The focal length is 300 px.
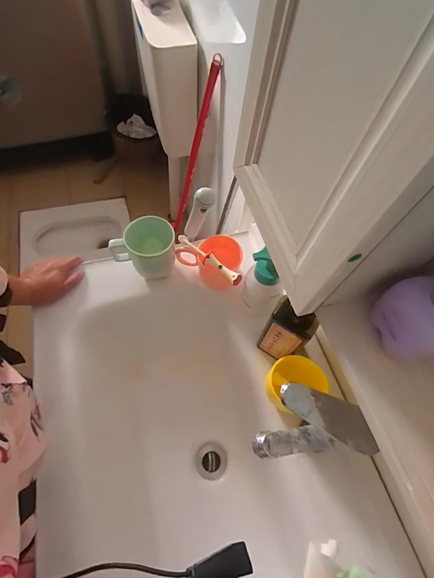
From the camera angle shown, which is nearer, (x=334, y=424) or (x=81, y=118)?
(x=334, y=424)

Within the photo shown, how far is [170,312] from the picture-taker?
60.2 centimetres

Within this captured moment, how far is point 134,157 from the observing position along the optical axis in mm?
1703

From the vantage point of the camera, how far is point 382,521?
0.44m

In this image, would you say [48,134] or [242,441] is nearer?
[242,441]

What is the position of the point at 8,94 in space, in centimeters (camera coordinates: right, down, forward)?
(-95.9, -89.8, 138.8)

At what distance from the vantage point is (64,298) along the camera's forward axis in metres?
0.56

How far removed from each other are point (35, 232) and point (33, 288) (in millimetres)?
1457

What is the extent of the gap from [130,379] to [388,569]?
49.2 centimetres

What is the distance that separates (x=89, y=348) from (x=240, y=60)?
2.872 ft

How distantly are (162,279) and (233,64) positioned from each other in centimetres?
71.3

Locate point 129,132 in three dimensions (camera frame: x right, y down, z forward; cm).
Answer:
(-51.7, -92.7, 178.2)

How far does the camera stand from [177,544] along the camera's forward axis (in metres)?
0.51

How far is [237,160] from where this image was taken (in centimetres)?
37.3

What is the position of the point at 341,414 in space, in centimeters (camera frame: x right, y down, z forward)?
(13.0, 13.1, 31.5)

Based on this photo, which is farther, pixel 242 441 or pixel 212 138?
pixel 212 138

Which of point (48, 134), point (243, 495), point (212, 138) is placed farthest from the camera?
point (48, 134)

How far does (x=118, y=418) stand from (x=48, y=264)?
12.66 inches

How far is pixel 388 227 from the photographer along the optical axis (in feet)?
0.62

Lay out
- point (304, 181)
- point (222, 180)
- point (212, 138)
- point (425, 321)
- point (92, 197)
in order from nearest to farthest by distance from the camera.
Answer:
point (425, 321), point (304, 181), point (212, 138), point (222, 180), point (92, 197)

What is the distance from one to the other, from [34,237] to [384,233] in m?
1.96

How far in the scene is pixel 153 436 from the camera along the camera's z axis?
59.4cm

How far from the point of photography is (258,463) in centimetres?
56.9
